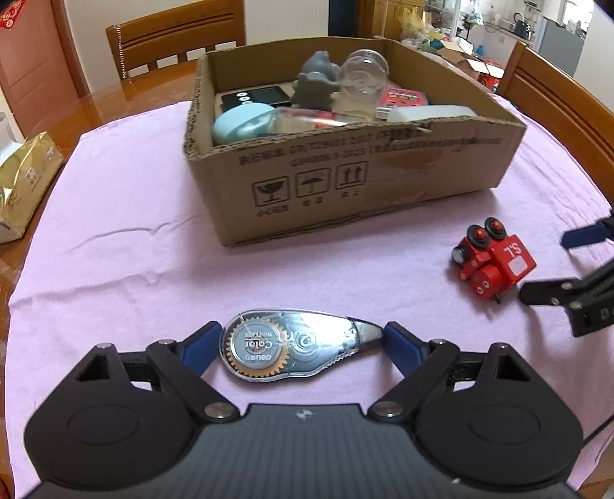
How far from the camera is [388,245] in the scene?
7.48 inches

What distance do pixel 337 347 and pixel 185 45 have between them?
83.0 cm

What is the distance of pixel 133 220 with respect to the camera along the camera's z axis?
0.661 feet

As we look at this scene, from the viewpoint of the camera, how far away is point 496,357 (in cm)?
7.6

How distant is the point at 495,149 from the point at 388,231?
0.112m

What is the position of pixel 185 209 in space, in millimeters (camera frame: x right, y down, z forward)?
(-92, -38, 207)

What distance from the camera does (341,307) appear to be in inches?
6.51

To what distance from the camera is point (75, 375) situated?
0.206 feet

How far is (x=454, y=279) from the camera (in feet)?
0.574

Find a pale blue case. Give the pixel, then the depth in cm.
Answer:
(240,119), 20.8 cm

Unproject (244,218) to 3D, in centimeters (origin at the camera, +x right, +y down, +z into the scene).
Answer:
(-3.5, -2.4, 16.7)

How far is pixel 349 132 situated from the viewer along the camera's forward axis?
13.7 centimetres

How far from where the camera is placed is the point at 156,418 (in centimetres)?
5.1

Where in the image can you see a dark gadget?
[253, 98]

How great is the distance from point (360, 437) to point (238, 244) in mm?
155

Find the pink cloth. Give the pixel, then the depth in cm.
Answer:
(134, 238), 19.2 cm

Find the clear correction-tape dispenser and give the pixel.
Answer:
(296, 346)

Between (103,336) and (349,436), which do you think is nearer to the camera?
(349,436)

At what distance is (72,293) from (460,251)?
0.281m

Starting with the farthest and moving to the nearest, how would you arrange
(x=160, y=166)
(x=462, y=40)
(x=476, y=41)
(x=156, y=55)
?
(x=476, y=41) > (x=462, y=40) > (x=156, y=55) > (x=160, y=166)

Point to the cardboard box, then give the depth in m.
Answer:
(345, 184), 0.168 m

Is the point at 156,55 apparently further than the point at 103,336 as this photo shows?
Yes
